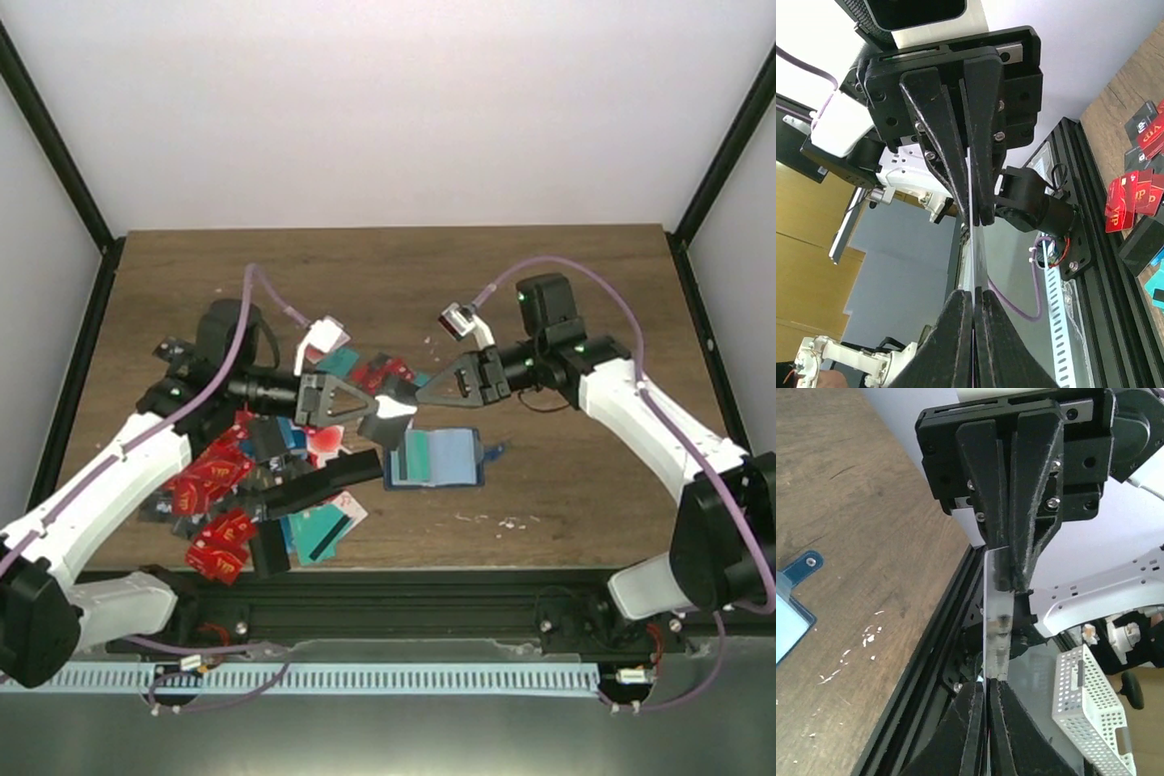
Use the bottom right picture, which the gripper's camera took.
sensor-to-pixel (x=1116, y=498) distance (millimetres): 652
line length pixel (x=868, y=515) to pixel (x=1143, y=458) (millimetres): 385
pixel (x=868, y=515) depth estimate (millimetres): 491
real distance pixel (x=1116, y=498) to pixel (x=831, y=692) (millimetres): 623
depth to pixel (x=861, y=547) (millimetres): 456
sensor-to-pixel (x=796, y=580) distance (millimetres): 343
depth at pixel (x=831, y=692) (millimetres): 339
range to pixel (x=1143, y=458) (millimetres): 238
